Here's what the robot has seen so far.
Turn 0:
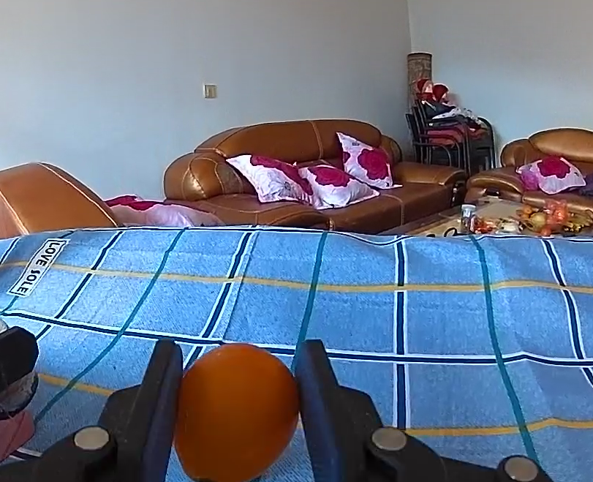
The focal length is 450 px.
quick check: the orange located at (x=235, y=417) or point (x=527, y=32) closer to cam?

The orange located at (x=235, y=417) is nearer.

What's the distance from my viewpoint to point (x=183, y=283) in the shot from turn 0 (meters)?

0.42 m or so.

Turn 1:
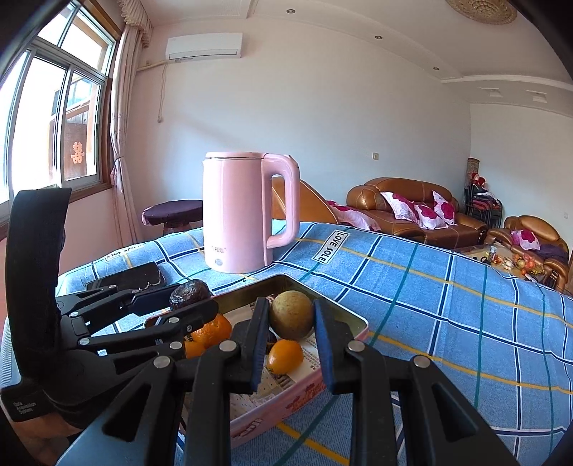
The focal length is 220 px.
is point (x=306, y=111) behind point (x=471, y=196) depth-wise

No.

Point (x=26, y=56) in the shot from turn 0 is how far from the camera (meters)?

1.93 m from the camera.

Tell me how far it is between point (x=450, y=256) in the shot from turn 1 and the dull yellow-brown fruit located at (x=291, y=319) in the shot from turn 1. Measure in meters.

About 0.38 m, straight-line.

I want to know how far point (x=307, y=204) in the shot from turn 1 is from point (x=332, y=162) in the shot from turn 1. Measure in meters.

Straight line: 1.47 m.

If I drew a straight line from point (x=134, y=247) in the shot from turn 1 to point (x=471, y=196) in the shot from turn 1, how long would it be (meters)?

Somewhere around 4.24 m.

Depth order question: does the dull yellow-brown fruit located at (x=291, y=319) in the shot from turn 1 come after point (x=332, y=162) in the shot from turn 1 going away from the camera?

No.

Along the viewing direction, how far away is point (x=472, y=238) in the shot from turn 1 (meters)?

That's 2.17 m.

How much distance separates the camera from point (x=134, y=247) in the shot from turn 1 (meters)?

Somewhere near 0.39 m.

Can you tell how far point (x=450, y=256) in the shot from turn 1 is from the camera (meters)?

It's 0.33 m away.

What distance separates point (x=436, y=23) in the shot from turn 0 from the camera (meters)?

About 4.06 m from the camera.

